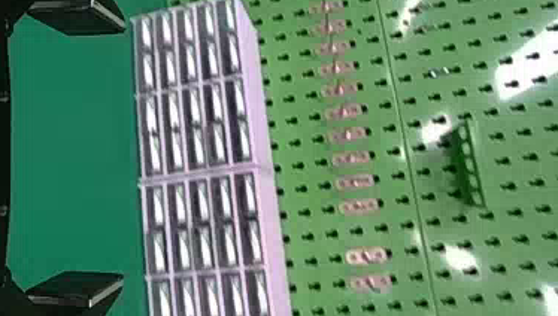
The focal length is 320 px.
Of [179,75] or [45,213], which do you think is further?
[179,75]

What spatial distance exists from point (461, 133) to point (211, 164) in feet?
1.540

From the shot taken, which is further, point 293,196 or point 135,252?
point 293,196

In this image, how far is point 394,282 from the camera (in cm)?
63.3

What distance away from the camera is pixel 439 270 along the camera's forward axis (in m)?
0.617

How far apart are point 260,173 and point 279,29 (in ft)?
1.209

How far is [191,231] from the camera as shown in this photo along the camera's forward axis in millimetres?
553

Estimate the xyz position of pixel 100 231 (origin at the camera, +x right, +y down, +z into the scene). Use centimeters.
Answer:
(-26.5, 11.0, 47.9)

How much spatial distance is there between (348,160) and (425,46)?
29.1cm

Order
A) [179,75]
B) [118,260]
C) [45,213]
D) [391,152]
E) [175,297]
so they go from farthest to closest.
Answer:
1. [391,152]
2. [179,75]
3. [175,297]
4. [118,260]
5. [45,213]

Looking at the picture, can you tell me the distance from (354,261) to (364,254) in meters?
0.026

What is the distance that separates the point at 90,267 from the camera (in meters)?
0.452

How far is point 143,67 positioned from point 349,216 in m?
0.497

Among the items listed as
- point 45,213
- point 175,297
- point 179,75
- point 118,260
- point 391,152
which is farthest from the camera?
point 391,152

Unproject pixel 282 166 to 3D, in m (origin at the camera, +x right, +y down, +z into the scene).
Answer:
(0.008, 0.017, 0.697)

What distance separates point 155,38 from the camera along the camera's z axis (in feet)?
2.007

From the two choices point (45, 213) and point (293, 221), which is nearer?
point (45, 213)

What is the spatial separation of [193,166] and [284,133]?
221 mm

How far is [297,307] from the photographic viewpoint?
2.155 feet

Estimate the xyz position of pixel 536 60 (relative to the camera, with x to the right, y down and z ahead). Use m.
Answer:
(0.513, -0.195, 0.629)

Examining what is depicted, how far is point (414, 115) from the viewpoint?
66.0cm

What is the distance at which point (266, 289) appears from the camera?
1.716ft

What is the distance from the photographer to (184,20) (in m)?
0.608
